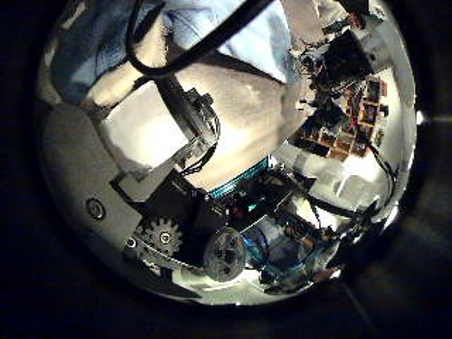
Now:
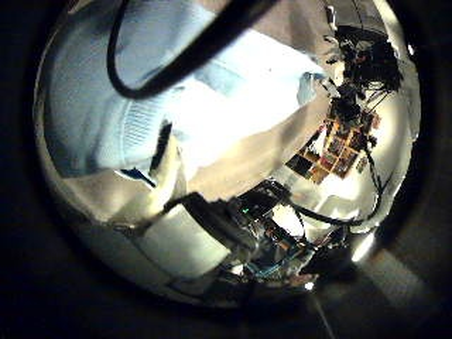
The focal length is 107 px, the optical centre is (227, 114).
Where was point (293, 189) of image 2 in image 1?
[305, 171]
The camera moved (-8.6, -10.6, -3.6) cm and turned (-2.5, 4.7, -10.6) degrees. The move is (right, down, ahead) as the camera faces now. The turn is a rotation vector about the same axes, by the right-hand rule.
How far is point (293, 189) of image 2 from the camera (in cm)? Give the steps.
Match in image 1: (305, 171)
Lens distortion: too large to triangulate
Depth ≈ 38.2 cm
